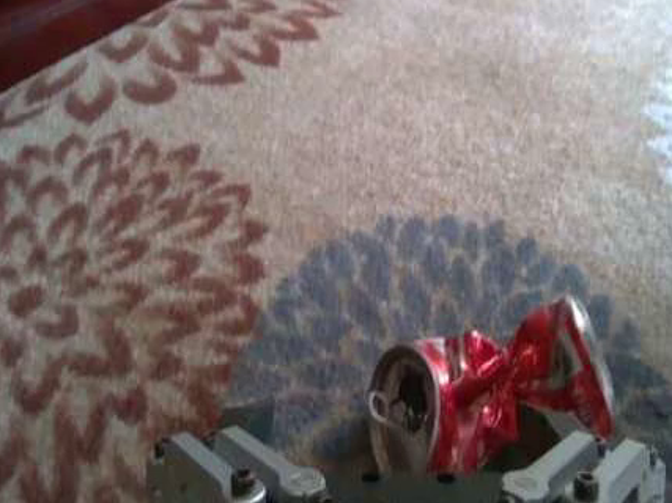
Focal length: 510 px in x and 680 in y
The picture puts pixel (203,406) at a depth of 10.6 inches.
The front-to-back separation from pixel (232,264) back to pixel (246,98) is 5.2 inches.
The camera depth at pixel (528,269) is 12.8 inches.
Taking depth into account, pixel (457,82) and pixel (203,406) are 13.1 inches apart.
